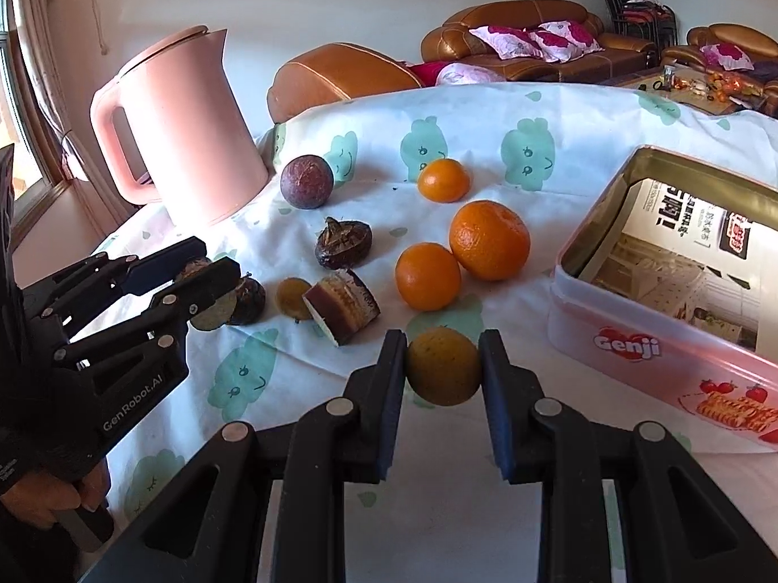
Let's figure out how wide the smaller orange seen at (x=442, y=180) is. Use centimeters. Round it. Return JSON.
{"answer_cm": 4}
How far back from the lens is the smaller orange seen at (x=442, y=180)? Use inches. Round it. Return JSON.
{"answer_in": 10}
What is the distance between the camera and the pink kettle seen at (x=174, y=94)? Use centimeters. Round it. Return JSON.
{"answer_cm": 25}
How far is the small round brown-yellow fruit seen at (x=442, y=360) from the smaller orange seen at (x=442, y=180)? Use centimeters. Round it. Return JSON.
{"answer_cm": 18}
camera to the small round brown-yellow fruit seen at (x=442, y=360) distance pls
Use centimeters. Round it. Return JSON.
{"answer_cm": 10}
